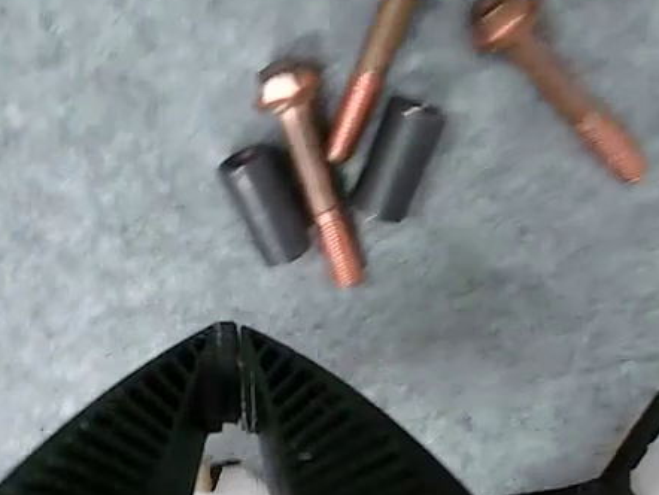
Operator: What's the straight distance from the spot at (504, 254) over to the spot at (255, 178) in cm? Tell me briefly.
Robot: ~9.1 cm
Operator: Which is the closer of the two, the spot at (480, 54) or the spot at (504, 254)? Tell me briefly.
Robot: The spot at (480, 54) is nearer the lens.
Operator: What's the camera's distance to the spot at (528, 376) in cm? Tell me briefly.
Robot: I'd estimate 25.4 cm.
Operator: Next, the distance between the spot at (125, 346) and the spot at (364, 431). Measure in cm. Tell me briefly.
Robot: approx 15.8 cm
